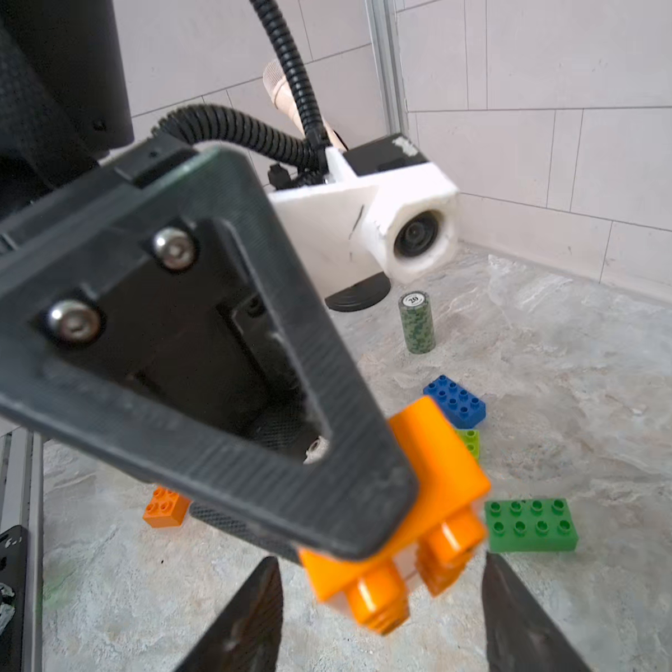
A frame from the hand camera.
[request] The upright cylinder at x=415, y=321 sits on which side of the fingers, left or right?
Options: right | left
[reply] right
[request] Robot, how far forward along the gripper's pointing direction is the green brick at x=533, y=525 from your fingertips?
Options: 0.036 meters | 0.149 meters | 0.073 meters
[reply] 0.149 meters
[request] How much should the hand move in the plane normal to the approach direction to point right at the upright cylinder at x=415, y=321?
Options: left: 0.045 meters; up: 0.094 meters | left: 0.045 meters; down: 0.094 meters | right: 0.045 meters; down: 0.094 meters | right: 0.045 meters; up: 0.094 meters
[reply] right: 0.045 meters; down: 0.094 meters
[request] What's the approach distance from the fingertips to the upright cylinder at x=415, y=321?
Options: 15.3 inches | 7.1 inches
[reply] 15.3 inches
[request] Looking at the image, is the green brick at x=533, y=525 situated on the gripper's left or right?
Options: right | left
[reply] right
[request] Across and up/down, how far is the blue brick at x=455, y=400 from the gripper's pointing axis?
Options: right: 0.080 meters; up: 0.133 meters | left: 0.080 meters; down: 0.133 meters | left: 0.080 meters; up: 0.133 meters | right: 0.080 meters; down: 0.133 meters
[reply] right: 0.080 meters; down: 0.133 meters
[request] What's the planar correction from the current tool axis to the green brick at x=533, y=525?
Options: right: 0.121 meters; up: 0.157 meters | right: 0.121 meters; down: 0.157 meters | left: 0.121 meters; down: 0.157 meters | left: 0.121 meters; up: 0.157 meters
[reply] right: 0.121 meters; down: 0.157 meters
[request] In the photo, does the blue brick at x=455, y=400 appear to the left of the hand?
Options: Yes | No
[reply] No
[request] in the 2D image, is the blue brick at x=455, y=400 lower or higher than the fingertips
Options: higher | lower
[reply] higher
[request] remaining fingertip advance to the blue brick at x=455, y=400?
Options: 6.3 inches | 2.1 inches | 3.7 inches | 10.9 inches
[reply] 10.9 inches
